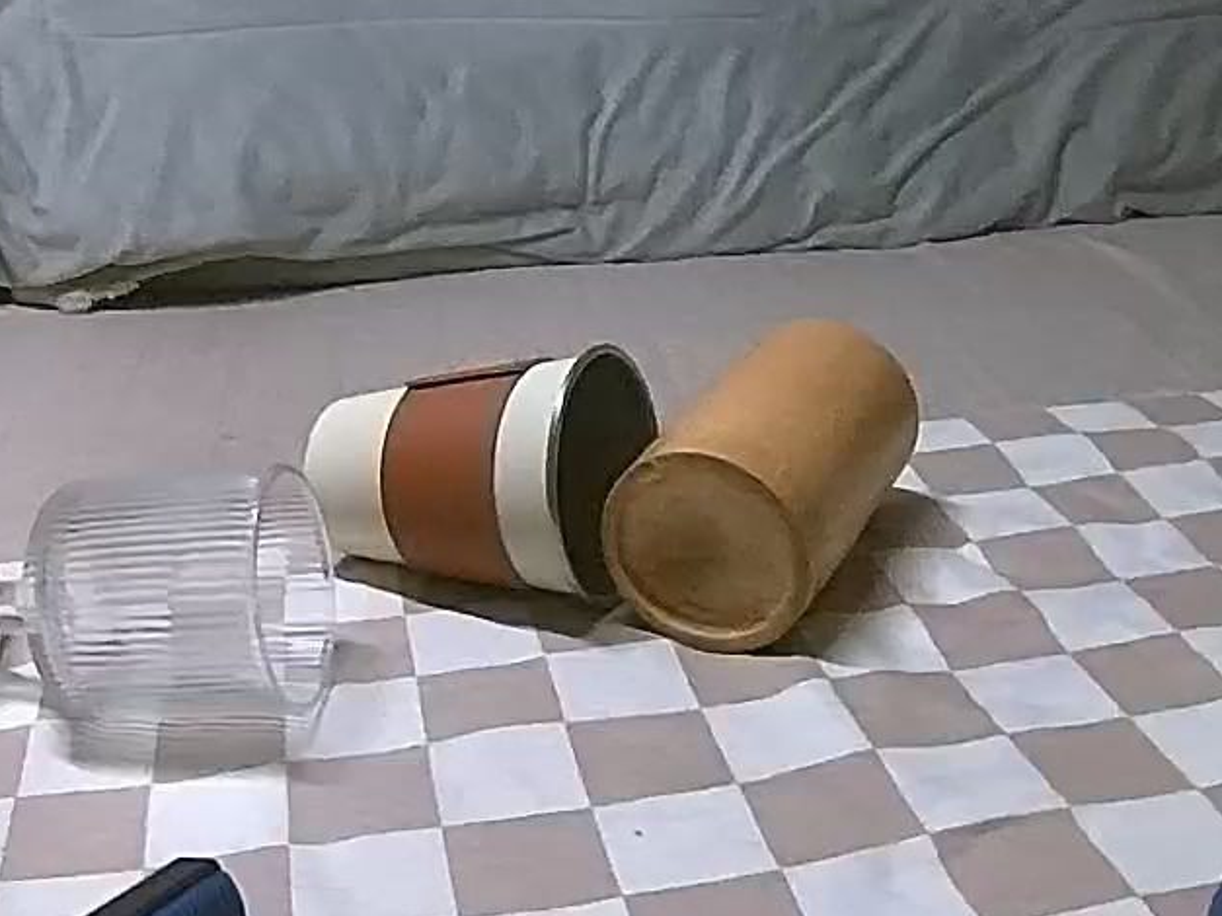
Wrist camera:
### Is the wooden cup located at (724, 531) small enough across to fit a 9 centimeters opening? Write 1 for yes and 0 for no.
1

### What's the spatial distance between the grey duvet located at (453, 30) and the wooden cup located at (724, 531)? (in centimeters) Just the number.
76.8

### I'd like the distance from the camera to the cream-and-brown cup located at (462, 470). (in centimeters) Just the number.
44.1

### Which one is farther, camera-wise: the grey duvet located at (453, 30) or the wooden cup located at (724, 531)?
grey duvet

